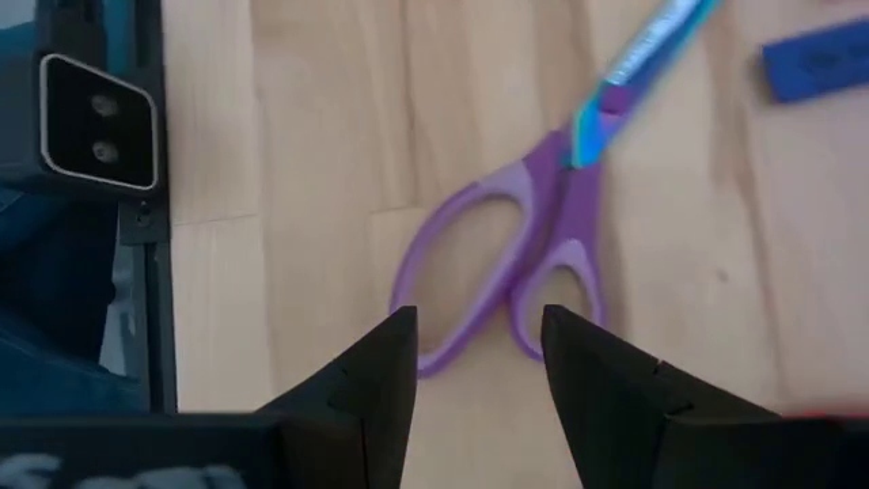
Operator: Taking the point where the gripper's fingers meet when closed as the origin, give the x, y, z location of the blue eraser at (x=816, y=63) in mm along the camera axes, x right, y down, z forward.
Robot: [116, -80, 36]
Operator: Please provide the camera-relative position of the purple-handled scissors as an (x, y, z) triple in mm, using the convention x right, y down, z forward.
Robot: [41, -24, 158]
